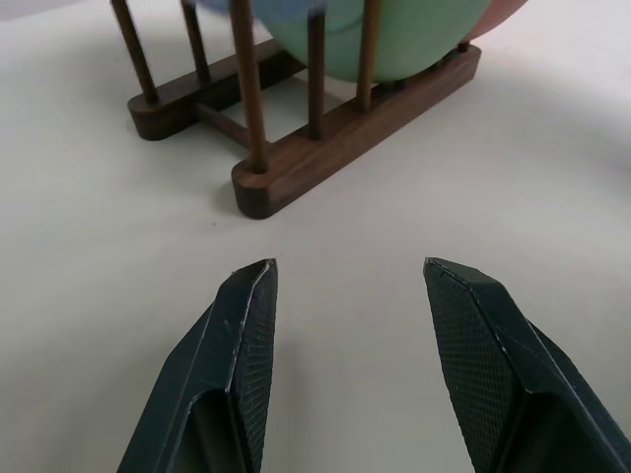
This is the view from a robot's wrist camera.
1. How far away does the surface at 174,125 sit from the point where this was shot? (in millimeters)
Looks like 234 millimeters.
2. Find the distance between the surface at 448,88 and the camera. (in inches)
I'd say 10.6 inches.
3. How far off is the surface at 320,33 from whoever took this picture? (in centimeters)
Around 16.6 centimeters.
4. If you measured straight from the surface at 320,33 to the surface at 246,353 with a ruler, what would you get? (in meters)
About 0.146 meters.
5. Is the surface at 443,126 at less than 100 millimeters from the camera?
no
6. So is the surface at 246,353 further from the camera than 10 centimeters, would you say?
no
